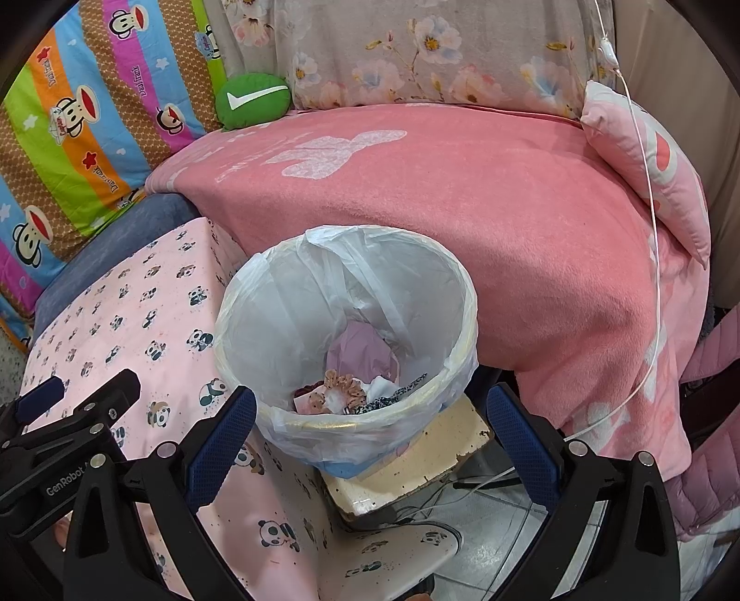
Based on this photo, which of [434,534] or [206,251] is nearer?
[434,534]

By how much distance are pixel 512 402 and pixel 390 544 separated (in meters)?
0.280

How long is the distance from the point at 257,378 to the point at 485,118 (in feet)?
2.411

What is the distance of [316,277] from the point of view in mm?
362

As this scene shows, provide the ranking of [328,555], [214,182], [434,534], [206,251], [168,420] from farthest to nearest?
[214,182] → [206,251] → [434,534] → [328,555] → [168,420]

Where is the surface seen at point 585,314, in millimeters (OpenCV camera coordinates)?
(213, 3, 229)

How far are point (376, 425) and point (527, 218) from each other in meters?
0.262

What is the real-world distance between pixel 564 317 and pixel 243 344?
33.4 cm

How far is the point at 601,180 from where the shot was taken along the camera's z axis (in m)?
0.322

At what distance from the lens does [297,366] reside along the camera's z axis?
1.292 feet

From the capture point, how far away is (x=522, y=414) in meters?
0.080

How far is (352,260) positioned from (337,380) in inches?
5.93

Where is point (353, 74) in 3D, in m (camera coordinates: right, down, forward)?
(-0.068, -0.854, 0.771)

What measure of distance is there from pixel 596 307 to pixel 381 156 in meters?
0.386

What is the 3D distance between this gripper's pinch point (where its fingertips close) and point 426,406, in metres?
0.072

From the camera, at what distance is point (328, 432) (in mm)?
176

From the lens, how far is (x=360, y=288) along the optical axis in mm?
373

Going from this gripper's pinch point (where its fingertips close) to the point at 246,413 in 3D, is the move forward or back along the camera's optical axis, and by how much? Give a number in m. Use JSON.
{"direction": "back", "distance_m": 0.034}

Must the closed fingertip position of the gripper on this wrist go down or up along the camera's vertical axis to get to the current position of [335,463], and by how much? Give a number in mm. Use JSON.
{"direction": "down", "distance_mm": 98}

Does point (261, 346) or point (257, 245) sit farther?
point (257, 245)

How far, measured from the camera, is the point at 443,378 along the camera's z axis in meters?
0.188

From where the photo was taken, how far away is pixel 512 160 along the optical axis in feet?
1.216

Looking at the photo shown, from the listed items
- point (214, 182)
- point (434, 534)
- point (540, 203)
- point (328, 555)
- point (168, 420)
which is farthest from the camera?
point (214, 182)

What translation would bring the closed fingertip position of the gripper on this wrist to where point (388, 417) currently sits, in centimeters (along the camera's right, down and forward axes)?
(1.0, 3.2, 4.8)

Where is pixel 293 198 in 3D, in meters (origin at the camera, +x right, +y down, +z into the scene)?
(-0.116, -0.167, 0.391)

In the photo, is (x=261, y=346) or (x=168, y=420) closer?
(x=168, y=420)

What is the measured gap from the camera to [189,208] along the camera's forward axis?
71.1 centimetres
